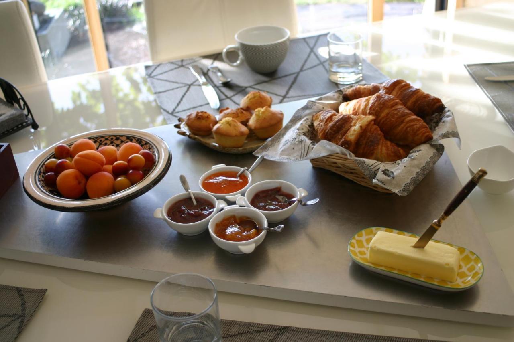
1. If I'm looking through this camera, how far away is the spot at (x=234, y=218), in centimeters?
101.6 cm
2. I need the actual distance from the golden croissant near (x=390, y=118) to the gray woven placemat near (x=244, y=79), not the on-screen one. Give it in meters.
0.428 m
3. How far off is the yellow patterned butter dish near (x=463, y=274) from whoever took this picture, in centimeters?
93.9 cm
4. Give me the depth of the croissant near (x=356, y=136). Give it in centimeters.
107.2 cm
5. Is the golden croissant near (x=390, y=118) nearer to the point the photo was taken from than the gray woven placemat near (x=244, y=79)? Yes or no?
yes
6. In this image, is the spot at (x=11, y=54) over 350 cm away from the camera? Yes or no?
no
